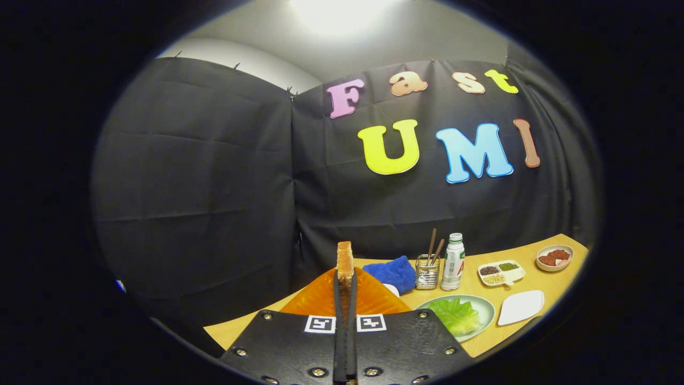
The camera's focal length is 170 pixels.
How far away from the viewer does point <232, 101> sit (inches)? 24.5 in or so.
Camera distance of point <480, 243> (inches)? It's about 24.3 in away.
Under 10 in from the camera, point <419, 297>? nope
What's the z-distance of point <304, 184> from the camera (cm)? Roughly 103.9 cm.
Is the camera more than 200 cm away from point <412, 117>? nope
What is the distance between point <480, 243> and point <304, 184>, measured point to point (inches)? 40.9 in
